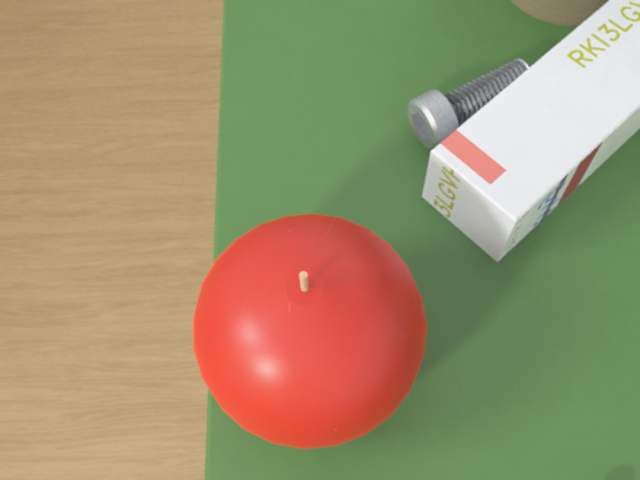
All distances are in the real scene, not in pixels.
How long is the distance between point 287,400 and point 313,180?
13.1 centimetres

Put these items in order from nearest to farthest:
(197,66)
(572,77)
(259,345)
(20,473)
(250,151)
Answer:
(259,345) → (572,77) → (250,151) → (20,473) → (197,66)

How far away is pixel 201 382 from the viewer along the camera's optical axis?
0.98m

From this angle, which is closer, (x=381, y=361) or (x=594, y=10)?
(x=381, y=361)

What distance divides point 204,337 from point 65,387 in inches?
32.23

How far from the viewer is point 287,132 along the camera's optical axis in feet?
1.13

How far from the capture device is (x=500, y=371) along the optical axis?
0.958ft

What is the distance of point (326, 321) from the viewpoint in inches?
8.85

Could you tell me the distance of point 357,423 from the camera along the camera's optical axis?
23.7cm

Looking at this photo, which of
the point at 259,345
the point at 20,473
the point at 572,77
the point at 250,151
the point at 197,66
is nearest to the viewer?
the point at 259,345

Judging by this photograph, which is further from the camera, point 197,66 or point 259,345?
point 197,66

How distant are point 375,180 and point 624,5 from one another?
13.3 cm

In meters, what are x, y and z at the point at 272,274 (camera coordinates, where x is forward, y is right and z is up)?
(0.232, -0.015, -0.011)

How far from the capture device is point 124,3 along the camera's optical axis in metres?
1.28

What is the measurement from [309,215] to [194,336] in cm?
5.7

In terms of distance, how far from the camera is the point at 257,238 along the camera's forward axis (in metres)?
0.24

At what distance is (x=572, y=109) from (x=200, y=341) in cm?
17.6

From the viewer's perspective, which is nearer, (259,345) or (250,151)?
(259,345)

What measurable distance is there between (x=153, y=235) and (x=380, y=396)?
888mm

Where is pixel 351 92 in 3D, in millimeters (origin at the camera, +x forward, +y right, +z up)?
(354, 15, 71)

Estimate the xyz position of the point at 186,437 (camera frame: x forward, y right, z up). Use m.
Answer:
(0.949, -0.172, -0.255)

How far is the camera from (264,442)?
0.28m

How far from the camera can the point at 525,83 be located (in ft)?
1.01
